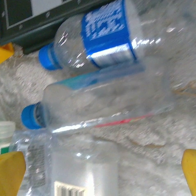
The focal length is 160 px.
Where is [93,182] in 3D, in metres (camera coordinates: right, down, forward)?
(-0.004, 0.073, 0.139)

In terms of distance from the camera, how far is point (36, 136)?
0.17 metres

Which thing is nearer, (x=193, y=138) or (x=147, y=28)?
(x=147, y=28)

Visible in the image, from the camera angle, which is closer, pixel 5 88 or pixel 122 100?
pixel 122 100

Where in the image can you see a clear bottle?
(106, 102)

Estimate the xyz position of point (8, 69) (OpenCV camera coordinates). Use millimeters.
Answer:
(-140, -45, 251)

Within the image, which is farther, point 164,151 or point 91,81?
point 164,151

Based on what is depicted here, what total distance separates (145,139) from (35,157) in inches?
4.59

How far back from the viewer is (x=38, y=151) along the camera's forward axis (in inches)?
6.58

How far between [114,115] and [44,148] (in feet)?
0.30

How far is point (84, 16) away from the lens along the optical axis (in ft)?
0.47

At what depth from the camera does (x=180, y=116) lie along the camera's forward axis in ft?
0.52

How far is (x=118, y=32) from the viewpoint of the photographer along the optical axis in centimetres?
12.5

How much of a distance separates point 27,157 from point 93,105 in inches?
3.53

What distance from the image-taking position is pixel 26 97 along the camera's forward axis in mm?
235

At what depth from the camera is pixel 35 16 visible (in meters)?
0.18

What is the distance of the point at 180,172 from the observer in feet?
0.51

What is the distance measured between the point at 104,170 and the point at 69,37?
0.431 feet

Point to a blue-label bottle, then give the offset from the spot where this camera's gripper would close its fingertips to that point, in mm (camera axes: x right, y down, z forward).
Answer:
[102, 36], offset (0, -86, 38)
